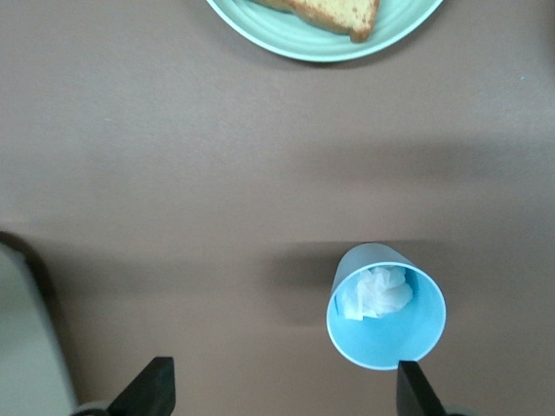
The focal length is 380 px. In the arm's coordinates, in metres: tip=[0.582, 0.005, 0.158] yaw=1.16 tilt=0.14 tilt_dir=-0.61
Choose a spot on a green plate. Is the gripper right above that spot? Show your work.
Green plate: at (316, 39)
Where the gripper would land: (303, 269)
Gap right in the image ~ 0.014 m
Gap up in the image ~ 0.175 m
Image right, in the arm's axes = (cos(yaw), sin(yaw)) = (cos(1.16), sin(1.16)) = (0.399, 0.917)
Image up, in the arm's axes = (-sin(yaw), cos(yaw)) = (-0.917, 0.399)
Move = gap right * image right + gap up * image up = 0.014 * (0.399, 0.917) + 0.175 * (-0.917, 0.399) = (-0.155, 0.083) m
Target = tip + move = (0.582, 0.005) + (-0.155, 0.083) = (0.427, 0.088) m
Length of the move = sqrt((-0.155)**2 + 0.083**2) = 0.176 m
Lined up (within 0.02 m)? 0.176 >= 0.02, so no
